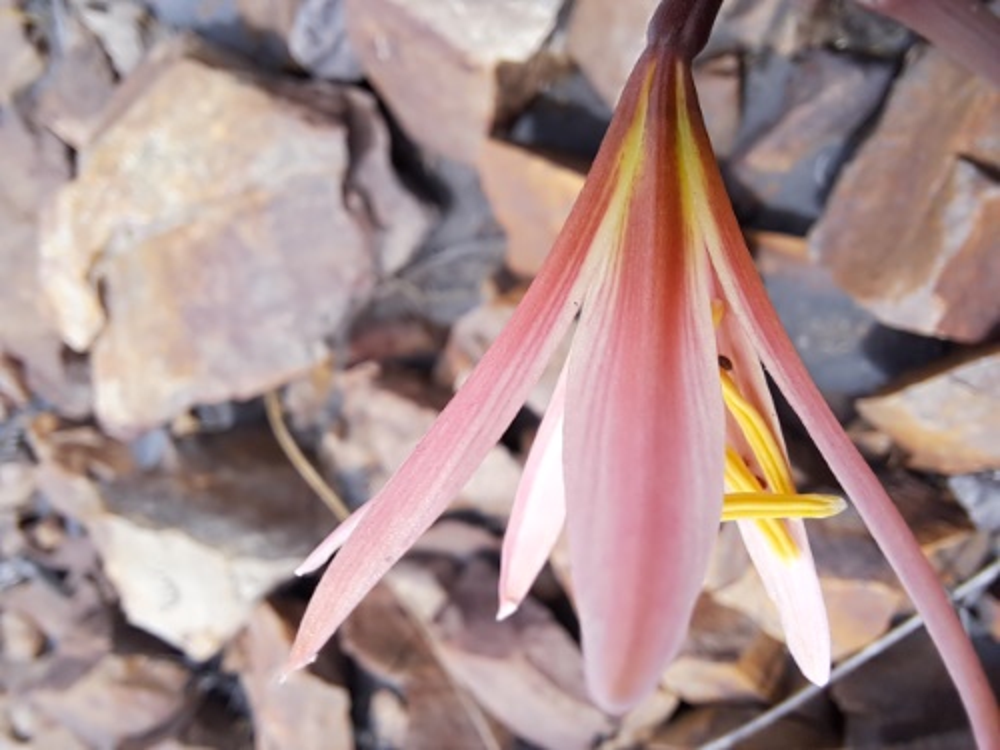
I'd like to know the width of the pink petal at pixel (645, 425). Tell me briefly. 13 millimetres, roughly.
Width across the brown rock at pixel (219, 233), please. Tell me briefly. About 45 millimetres, judging by the image.
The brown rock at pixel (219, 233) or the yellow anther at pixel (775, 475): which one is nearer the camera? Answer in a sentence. That's the yellow anther.
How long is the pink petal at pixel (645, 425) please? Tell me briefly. Somewhere around 53 millimetres.
